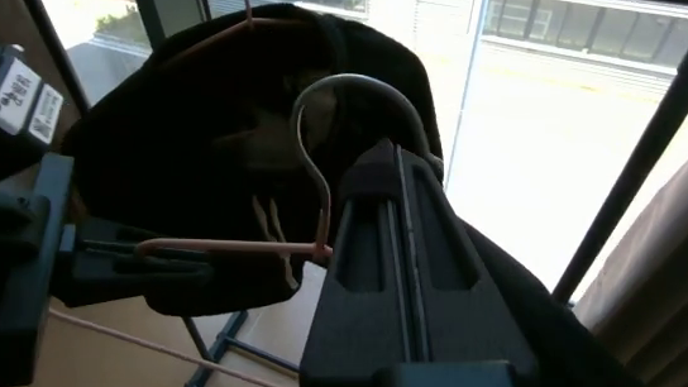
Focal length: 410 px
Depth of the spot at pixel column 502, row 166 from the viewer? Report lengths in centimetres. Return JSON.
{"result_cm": 112.5}
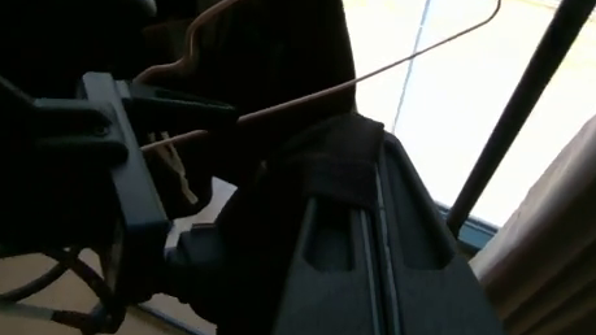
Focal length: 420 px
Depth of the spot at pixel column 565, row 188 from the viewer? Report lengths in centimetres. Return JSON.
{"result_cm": 71.5}
